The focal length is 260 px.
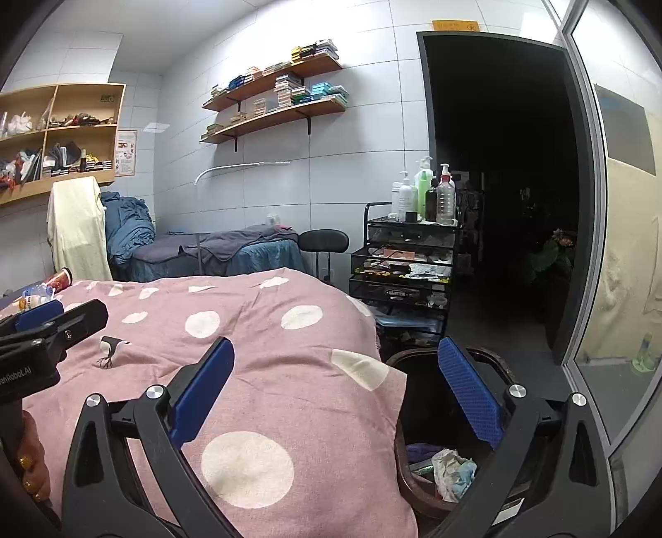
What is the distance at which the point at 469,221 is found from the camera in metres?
2.929

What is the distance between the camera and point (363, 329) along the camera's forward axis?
0.435 metres

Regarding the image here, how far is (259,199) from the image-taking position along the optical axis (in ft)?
5.750

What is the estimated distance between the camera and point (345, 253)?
5.016 ft

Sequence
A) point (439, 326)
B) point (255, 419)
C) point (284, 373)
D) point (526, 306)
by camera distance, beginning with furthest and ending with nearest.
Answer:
point (526, 306) > point (439, 326) > point (284, 373) > point (255, 419)

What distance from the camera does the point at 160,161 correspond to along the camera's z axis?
7.674 feet

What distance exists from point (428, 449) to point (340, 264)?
1.211m

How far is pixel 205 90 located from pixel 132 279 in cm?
186.2

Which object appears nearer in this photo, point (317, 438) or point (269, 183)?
point (317, 438)

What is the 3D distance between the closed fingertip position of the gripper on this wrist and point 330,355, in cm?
16.9

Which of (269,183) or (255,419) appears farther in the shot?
(269,183)

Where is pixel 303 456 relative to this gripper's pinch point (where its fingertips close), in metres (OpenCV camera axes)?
(-0.026, 0.110, 0.027)

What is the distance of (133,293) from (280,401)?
2.200ft

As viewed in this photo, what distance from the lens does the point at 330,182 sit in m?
1.487

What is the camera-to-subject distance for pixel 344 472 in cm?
14.9

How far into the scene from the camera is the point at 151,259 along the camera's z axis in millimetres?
1328

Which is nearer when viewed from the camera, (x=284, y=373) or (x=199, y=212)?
(x=284, y=373)

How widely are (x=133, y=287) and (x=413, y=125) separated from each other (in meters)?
1.476

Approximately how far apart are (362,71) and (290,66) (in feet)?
1.465

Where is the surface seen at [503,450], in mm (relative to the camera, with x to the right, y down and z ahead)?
(45, 49, 43)

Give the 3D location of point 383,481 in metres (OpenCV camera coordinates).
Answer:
(0.041, 0.182, 0.156)

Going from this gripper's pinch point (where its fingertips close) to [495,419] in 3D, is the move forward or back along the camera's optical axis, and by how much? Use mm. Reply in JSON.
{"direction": "back", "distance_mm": 69}

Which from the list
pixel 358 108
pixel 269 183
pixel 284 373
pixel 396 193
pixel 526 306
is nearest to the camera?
pixel 284 373

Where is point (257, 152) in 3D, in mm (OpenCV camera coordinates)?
(-575, -845, 1672)

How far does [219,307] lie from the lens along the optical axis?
0.463 metres

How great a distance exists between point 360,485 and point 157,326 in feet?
1.454

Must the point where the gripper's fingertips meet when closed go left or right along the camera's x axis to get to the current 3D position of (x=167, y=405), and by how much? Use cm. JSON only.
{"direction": "left", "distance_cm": 5.7}
